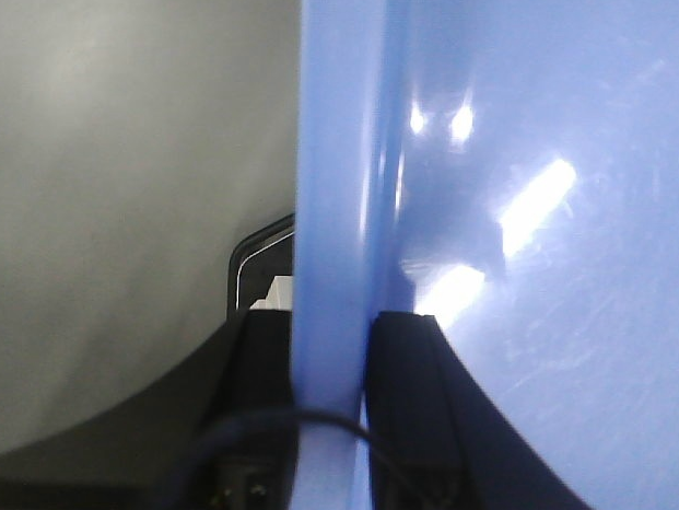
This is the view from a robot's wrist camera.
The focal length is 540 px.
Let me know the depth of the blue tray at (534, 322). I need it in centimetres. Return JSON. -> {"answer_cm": 15.2}
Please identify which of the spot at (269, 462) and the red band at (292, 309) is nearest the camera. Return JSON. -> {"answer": null}
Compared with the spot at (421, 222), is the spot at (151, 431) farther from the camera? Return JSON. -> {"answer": false}
